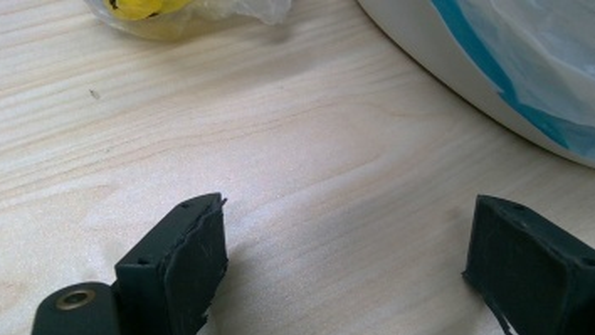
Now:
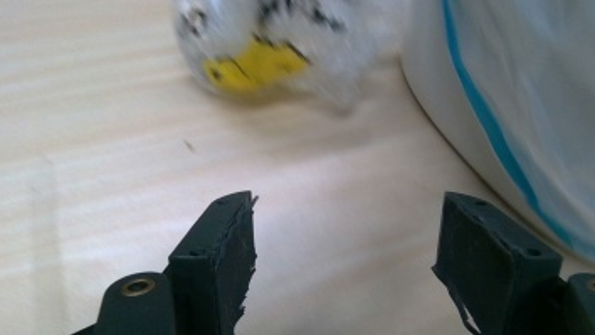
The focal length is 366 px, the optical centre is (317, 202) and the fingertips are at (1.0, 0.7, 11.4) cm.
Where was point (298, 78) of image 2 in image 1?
[216, 1]
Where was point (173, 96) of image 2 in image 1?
[77, 43]
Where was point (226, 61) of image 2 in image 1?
out of view
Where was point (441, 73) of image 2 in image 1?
out of view
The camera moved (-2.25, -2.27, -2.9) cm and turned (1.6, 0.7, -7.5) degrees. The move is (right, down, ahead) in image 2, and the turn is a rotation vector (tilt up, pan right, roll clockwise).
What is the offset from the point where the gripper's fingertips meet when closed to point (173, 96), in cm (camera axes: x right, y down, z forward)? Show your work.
Same point in image 1: (77, 43)
Lens distortion: small
With the camera's turn undone = (77, 43) rotated by (-1.6, -0.7, 7.5) degrees = (96, 24)
Shift in x = 96 - 173 = -77 px
Pixels from centre = 96 - 317 = -221 px
Depth = (focal length * move right - pixels from centre * move ahead) / shift = (366 * (-2.25) - (-221) * (-2.9)) / (-77) = (-823.5 - 640.9) / (-77) = -1464.4 / (-77) = 19.0 cm
Right of the camera = (x - centre x) * depth / focal length = (173 - 317) * 19.0 / 366 = -7.5 cm
Down from the camera = (y - centre y) * depth / focal length = (96 - 202) * 19.0 / 366 = -5.5 cm
From the fingertips = (right, down, depth) - fingertips = (-7.5, -5.5, 19.0) - (1.0, 0.7, 11.4) = (-8.5, -6.2, 7.6) cm
Between the fingers? no
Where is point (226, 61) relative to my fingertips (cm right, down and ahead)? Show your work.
Same point in image 1: out of view, so can't triangulate
Estimated depth ~ 16.2 cm
Right of the camera = (x - centre x) * depth / focal length = (226 - 317) * 16.2 / 366 = -4.0 cm
Down from the camera = (y - centre y) * depth / focal length = (61 - 202) * 16.2 / 366 = -6.2 cm
From the fingertips = (right, down, depth) - fingertips = (-4.0, -6.2, 16.2) - (1.0, 0.7, 11.4) = (-5.0, -6.9, 4.8) cm
Between the fingers? no
